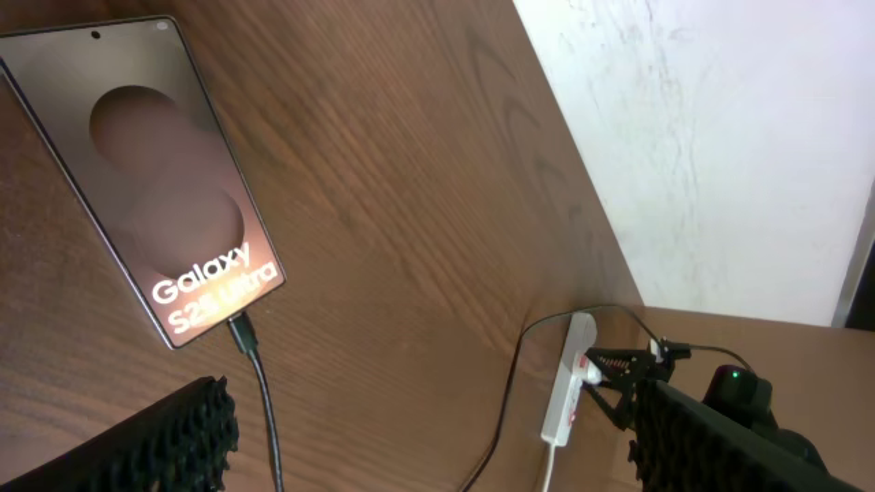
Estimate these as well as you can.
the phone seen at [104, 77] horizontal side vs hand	left
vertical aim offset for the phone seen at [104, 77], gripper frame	2.1 inches up
